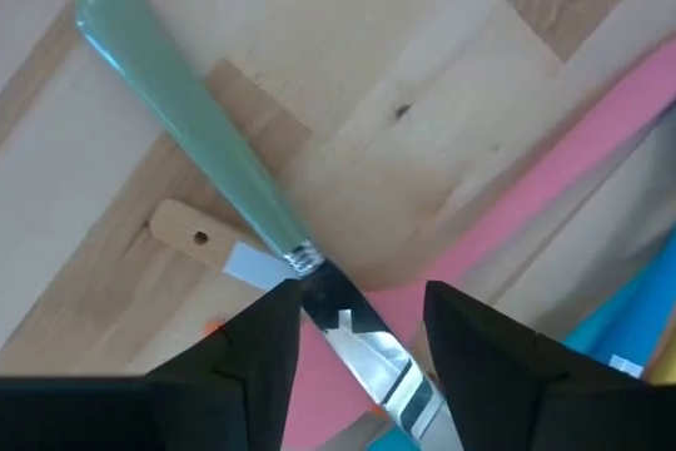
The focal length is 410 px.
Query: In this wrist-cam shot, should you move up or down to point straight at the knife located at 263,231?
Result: up
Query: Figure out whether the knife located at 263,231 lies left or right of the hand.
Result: left
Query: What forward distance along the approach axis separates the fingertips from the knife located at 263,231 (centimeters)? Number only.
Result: 2.3
